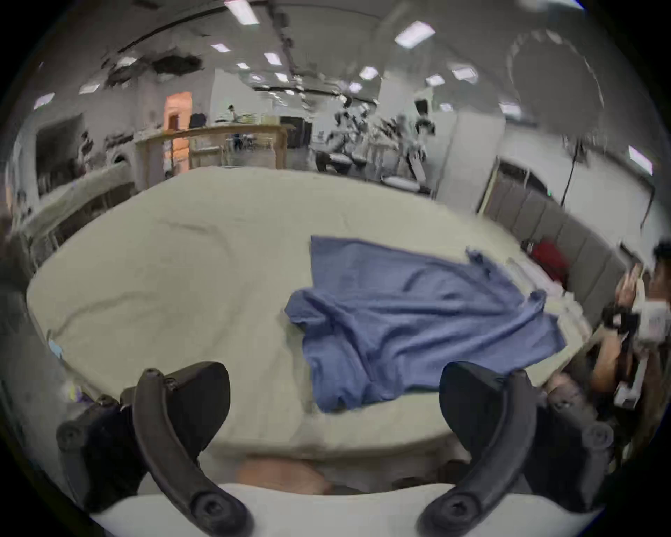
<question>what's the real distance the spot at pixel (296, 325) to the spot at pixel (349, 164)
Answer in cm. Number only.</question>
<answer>386.2</answer>
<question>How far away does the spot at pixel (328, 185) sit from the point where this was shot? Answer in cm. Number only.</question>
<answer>85.2</answer>
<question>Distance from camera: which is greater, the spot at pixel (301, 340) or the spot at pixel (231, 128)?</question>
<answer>spot at pixel (231, 128)</answer>
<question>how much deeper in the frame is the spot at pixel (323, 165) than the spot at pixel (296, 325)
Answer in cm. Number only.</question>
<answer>319.6</answer>
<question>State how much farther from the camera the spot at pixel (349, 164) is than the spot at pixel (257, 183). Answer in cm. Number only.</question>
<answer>273.8</answer>
